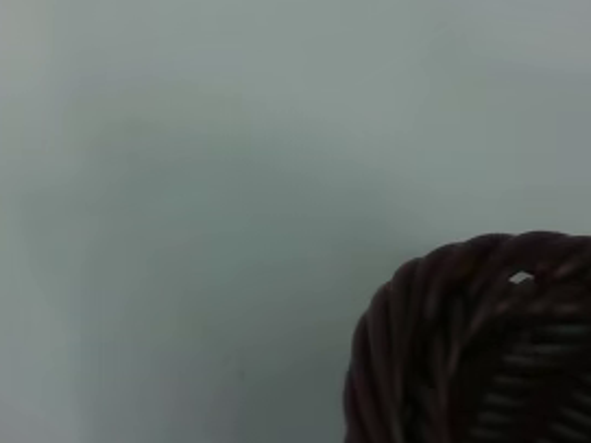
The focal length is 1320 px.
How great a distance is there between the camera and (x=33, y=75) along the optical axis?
32.3 centimetres

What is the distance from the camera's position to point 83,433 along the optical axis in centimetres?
29.0

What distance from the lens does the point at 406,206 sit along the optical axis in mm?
337

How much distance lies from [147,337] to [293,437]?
0.041m

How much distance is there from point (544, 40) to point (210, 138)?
0.102 m

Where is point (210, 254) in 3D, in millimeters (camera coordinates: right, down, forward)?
(-20, 8, 317)

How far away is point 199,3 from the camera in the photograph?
1.129 ft

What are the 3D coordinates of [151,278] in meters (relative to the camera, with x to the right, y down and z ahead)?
(-0.034, 0.013, 0.310)

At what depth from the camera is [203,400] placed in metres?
0.302

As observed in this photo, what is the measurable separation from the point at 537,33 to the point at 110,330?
0.149 m

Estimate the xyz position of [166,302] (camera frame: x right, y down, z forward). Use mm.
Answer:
(-30, 19, 309)

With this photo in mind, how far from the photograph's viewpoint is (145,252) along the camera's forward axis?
0.312 meters

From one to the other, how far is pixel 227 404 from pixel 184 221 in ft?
0.151

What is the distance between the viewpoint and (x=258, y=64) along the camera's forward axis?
1.120 feet

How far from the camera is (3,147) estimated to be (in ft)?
1.026

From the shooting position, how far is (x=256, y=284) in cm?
31.7

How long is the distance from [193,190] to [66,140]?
1.30 inches

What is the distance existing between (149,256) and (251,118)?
0.047 meters
